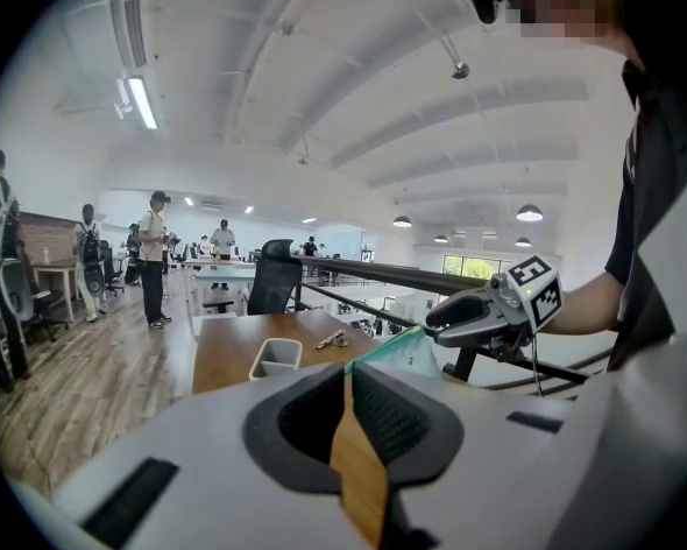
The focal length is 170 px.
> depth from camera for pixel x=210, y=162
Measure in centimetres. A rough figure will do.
The camera is 275 cm from pixel x=210, y=162.
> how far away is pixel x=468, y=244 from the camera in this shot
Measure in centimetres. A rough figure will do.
Close to 499 cm.
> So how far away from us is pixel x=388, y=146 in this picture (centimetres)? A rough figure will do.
329 cm, roughly.
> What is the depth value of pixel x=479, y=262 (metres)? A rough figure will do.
Roughly 4.82 m from the viewpoint.
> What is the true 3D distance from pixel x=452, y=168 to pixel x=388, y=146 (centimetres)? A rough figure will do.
They're about 159 cm apart.
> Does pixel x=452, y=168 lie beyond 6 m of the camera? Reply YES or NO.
NO
